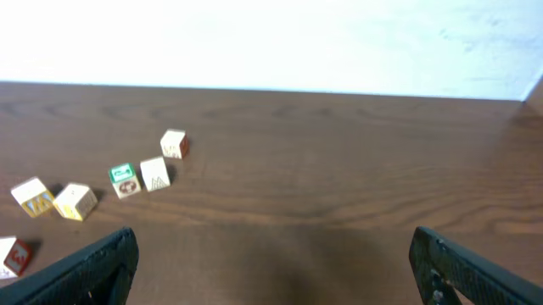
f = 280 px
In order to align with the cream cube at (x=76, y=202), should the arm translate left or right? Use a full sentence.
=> Relative to the end effector, the cream cube at (x=76, y=202) falls on the left.
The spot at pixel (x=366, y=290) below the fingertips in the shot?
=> Yes.
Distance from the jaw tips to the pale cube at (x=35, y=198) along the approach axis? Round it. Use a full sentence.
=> Along the gripper's pointing direction, the pale cube at (x=35, y=198) lies ahead of the fingertips by 20 cm.
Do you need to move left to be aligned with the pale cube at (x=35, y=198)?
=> yes
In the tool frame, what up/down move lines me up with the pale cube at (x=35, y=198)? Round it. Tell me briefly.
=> It's 12 cm down.
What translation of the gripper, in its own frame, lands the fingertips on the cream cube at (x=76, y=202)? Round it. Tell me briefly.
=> It's 23 cm left, 12 cm down and 20 cm forward.
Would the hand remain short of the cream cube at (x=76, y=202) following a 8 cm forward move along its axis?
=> yes
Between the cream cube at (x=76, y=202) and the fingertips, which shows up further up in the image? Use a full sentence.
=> The cream cube at (x=76, y=202) is further up in the image.
